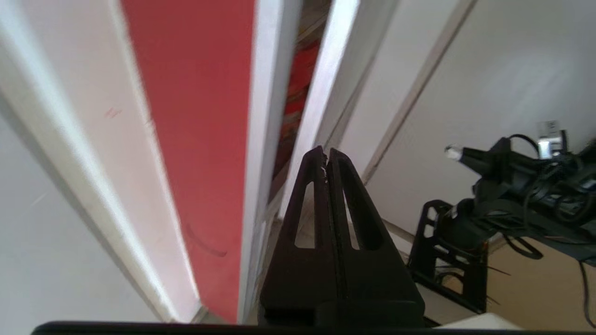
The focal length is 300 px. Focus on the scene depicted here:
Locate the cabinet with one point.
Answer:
[298,88]

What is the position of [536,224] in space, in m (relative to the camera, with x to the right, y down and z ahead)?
(0.384, 0.086, 0.487)

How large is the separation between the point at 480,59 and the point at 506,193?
0.499 m

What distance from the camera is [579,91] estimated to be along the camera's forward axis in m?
0.758

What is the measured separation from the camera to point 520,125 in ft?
2.886

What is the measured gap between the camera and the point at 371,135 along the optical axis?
113.4 centimetres

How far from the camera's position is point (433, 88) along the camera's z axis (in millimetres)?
914

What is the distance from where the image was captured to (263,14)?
231mm

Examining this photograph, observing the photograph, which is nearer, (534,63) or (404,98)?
(534,63)

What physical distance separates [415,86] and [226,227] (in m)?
0.703

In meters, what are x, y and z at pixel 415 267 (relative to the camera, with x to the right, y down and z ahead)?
(0.225, 0.188, 0.587)

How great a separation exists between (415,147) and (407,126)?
0.095 meters

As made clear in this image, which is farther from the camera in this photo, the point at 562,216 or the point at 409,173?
the point at 409,173

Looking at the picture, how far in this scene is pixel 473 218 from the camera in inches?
21.24

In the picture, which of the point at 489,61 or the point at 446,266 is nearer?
the point at 446,266

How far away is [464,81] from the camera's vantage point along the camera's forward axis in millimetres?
860

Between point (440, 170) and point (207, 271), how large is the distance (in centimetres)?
88.6

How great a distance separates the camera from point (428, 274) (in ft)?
1.898
